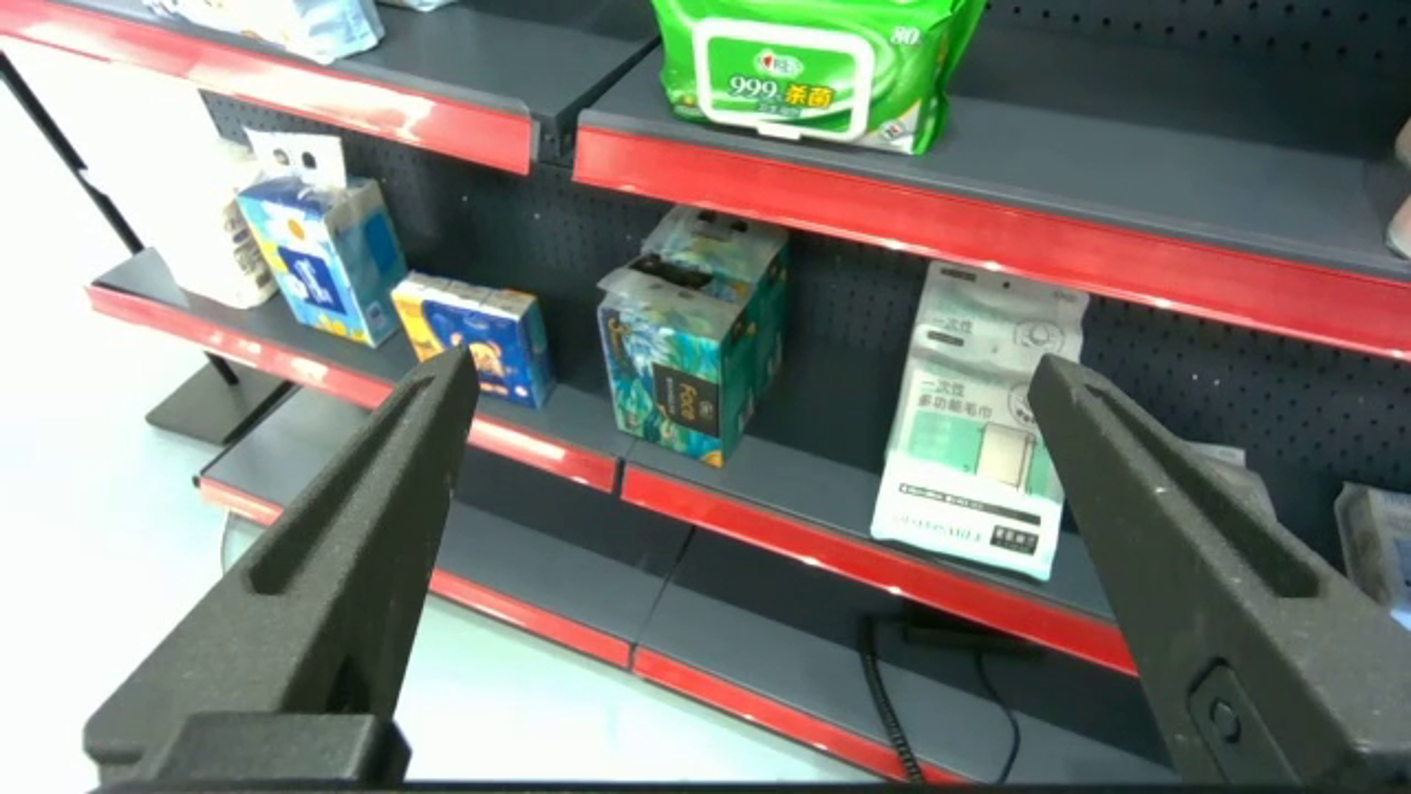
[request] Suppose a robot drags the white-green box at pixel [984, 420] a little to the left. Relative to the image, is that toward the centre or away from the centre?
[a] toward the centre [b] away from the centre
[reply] a
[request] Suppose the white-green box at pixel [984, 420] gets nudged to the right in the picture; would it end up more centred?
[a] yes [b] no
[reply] b
